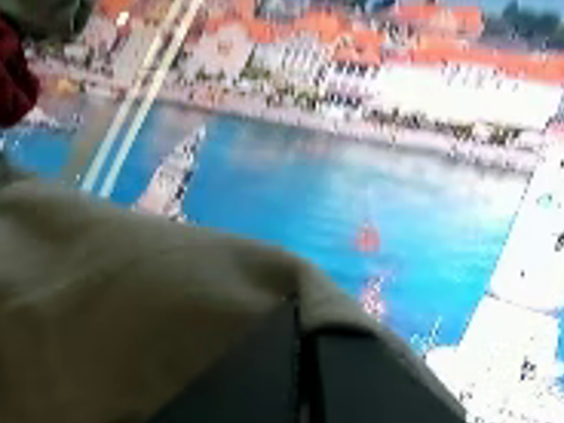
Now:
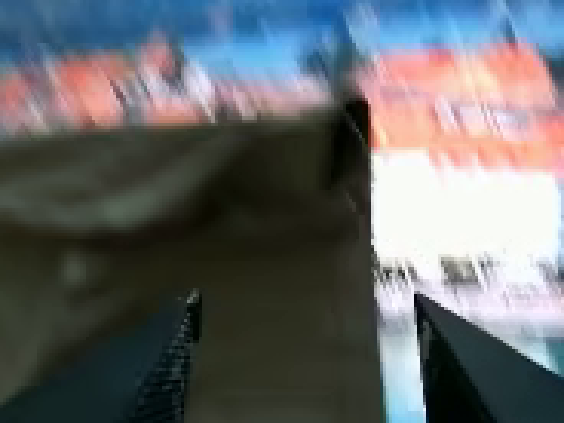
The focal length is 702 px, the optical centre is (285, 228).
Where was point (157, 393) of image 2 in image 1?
on the gripper
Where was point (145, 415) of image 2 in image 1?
on the gripper
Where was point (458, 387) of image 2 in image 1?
on the gripper
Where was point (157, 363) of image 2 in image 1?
on the gripper
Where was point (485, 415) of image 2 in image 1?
on the gripper
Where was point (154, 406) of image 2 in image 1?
on the gripper
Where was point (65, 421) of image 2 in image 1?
on the gripper
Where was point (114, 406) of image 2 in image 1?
on the gripper
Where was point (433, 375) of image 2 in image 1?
on the gripper
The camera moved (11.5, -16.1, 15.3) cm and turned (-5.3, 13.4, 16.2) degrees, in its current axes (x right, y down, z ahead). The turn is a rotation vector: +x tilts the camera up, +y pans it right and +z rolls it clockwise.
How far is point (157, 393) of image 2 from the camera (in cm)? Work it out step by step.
In image 1: it moves with the camera, so can't triangulate
Depth ≈ 13.5 cm
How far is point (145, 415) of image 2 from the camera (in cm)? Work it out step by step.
In image 1: it moves with the camera, so can't triangulate
Depth ≈ 12.9 cm
